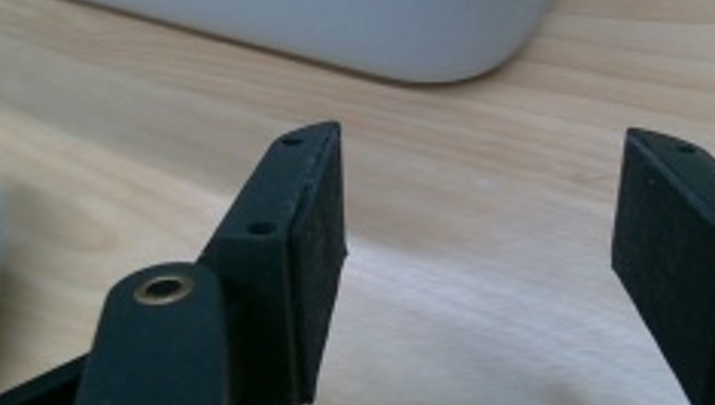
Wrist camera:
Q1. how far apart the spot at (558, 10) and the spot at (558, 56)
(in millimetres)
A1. ~20 mm

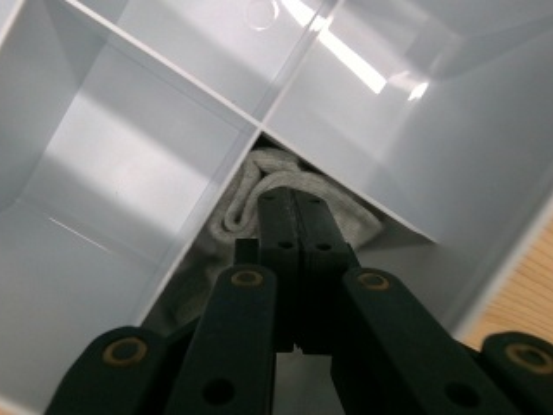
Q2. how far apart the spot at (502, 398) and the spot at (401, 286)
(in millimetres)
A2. ~26 mm

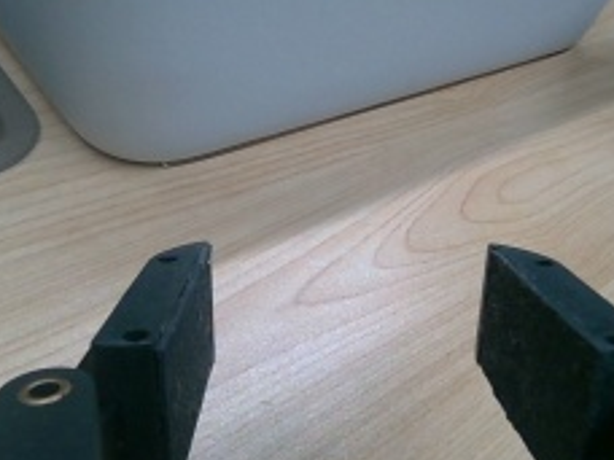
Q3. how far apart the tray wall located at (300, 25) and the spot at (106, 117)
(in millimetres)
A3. ~66 mm

